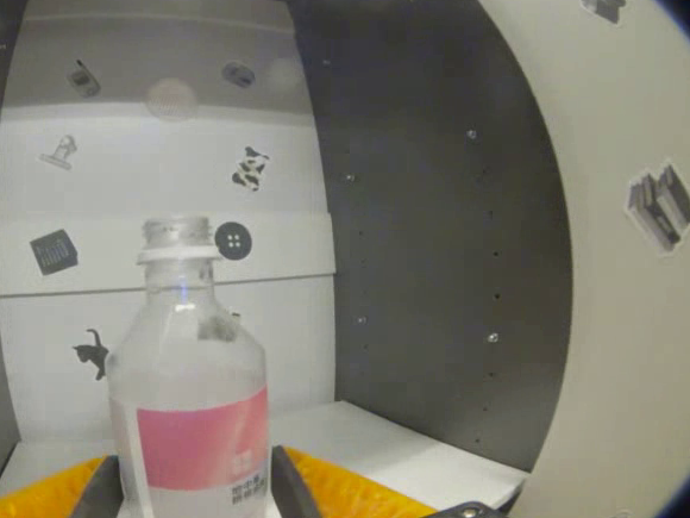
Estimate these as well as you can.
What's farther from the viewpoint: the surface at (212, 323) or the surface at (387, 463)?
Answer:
surface at (387, 463)
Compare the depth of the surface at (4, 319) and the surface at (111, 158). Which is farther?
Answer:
surface at (111, 158)
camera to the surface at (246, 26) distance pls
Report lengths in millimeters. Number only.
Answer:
419
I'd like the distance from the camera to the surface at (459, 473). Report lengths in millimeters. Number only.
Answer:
247
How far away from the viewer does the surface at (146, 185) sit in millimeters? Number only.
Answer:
322
